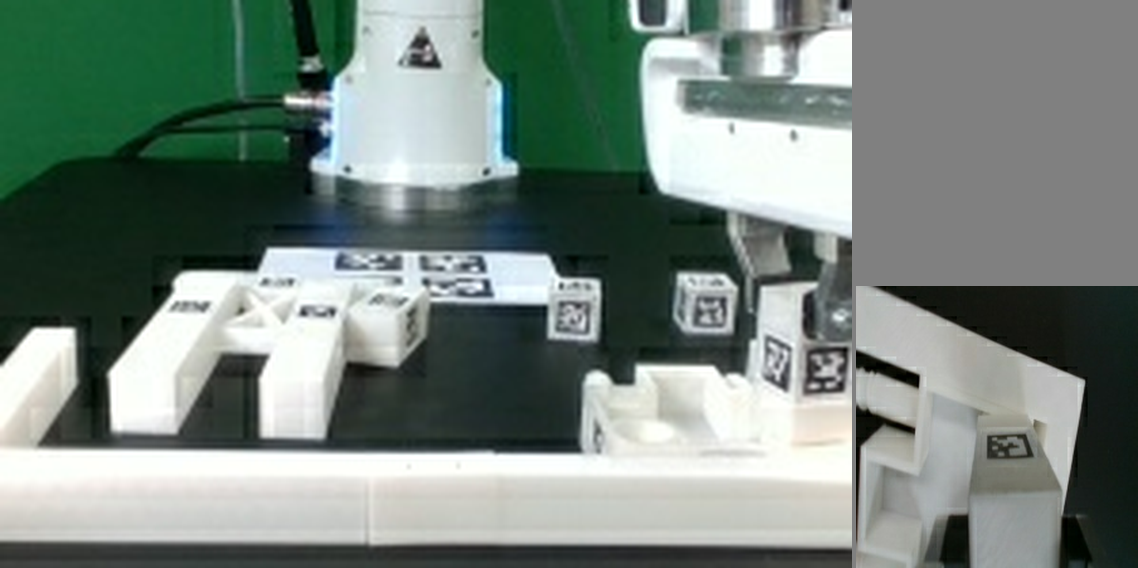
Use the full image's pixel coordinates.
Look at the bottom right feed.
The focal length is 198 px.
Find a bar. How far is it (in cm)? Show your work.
Location: (1012, 487)
Endpoints: (971, 491), (1060, 491)
Span in the image = 1060 - 971 = 89 px
Physical span ≈ 2.9 cm
Distance = focal length * physical span / span in the image = 198 * 2.9 / 89 = 6.5 cm
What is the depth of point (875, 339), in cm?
11.2
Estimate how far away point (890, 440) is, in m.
0.14
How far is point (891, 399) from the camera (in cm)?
12.8
